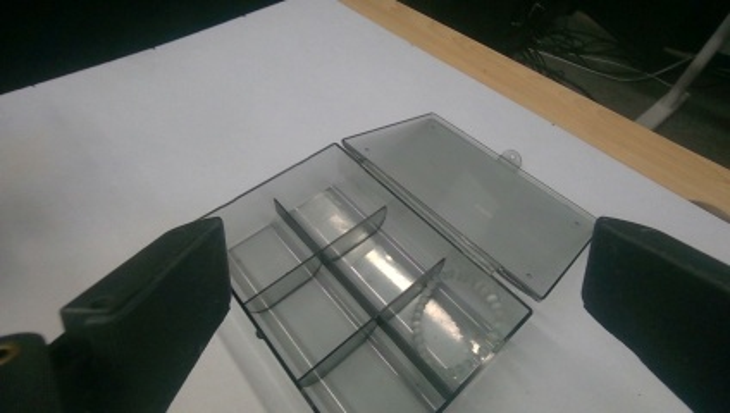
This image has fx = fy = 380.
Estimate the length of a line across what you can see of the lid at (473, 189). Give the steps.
Real size ≈ 20.0 cm
Endpoints: (393, 124), (568, 267)
Size in pixels = √((568 − 393)² + (267 − 124)²) = 226 px
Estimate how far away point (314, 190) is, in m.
0.307
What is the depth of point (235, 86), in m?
0.413
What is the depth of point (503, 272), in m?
0.228
